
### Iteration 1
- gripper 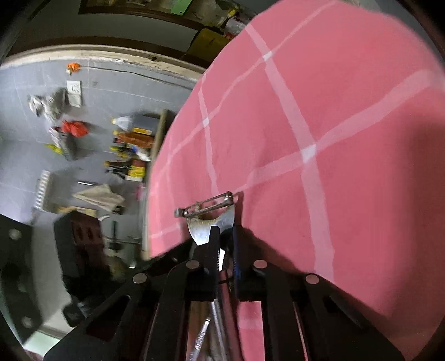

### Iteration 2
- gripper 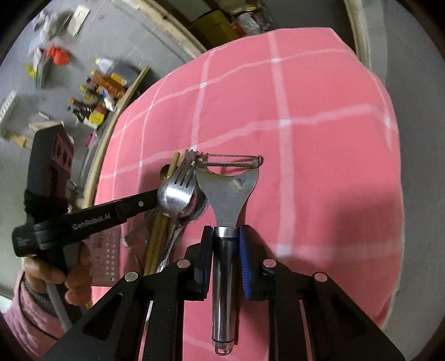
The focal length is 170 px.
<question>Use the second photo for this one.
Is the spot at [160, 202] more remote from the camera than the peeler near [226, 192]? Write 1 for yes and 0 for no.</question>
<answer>1</answer>
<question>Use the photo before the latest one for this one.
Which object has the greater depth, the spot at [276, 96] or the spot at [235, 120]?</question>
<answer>The spot at [235, 120]</answer>
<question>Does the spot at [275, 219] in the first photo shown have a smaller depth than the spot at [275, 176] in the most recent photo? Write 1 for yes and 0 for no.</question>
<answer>1</answer>
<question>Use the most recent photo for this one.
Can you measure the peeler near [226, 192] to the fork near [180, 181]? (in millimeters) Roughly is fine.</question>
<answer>Approx. 43 millimetres</answer>
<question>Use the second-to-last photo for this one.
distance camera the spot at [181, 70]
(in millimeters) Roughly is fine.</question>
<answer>Approx. 549 millimetres</answer>
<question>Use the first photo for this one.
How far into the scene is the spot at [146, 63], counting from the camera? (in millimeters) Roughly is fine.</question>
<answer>Approx. 482 millimetres</answer>
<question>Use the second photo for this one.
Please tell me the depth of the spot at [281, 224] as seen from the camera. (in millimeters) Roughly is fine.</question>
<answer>Approx. 103 millimetres</answer>
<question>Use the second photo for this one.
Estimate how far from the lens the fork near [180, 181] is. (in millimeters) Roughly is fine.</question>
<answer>Approx. 142 millimetres</answer>
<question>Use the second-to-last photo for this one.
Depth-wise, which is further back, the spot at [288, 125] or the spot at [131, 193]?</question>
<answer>The spot at [131, 193]</answer>
